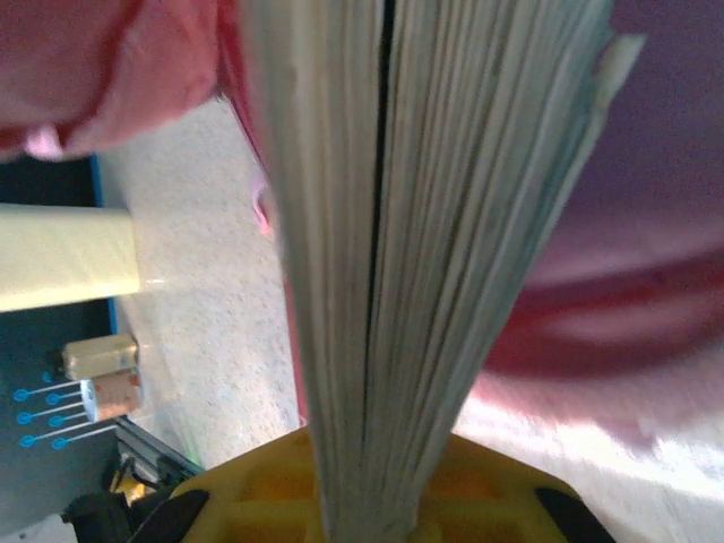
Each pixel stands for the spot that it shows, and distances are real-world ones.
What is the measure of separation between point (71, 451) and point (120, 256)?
377 mm

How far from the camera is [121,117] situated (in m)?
0.169

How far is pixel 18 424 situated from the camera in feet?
2.223

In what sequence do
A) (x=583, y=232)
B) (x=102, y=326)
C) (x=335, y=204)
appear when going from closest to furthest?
(x=335, y=204) < (x=583, y=232) < (x=102, y=326)

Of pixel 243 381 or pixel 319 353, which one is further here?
pixel 243 381

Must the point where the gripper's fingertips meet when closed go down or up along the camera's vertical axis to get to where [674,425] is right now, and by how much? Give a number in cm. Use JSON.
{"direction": "down", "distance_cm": 2.6}

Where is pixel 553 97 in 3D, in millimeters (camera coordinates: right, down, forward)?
(21, -19, 48)

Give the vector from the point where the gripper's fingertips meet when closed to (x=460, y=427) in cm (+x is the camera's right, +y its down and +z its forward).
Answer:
(5.4, 5.2, 15.9)

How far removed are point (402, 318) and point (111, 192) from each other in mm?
731

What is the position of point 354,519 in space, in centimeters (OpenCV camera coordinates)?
(-0.1, 3.2, 5.7)

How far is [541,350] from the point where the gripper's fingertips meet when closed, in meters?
0.148

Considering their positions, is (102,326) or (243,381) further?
(102,326)

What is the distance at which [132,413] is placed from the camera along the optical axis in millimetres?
695

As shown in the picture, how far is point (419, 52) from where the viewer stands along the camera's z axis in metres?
0.046

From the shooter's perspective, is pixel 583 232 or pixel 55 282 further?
pixel 55 282

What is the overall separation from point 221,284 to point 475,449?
0.399 meters

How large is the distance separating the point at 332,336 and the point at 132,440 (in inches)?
31.29

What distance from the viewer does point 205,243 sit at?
0.455 m

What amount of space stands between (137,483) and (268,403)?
0.442m

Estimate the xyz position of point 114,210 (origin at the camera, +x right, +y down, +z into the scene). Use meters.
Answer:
(-0.340, -0.089, 0.601)

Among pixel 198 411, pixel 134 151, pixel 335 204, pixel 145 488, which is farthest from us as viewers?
pixel 145 488

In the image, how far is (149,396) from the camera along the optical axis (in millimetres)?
630

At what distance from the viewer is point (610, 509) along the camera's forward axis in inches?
7.79

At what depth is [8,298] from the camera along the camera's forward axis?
1.670 feet

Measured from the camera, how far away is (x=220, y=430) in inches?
18.81

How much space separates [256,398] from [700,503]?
33.7 centimetres

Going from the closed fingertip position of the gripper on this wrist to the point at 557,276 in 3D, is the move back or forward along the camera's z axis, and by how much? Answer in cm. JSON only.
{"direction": "forward", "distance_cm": 11.2}
